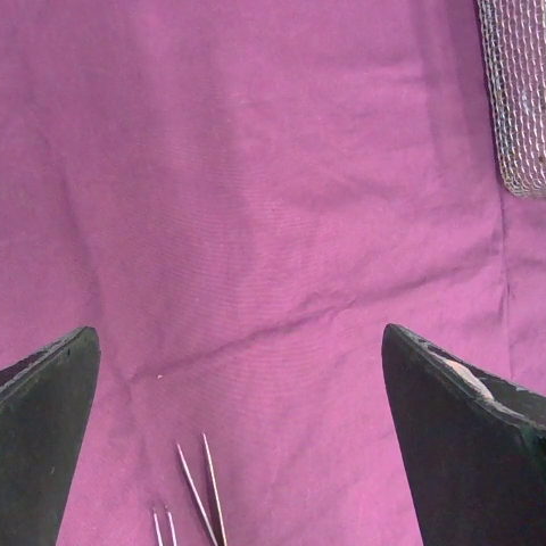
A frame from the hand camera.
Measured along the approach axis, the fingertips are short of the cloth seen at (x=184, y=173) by 148 millimetres.
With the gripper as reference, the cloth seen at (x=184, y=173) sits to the left.
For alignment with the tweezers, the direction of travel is left.
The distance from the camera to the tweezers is 322 millimetres.
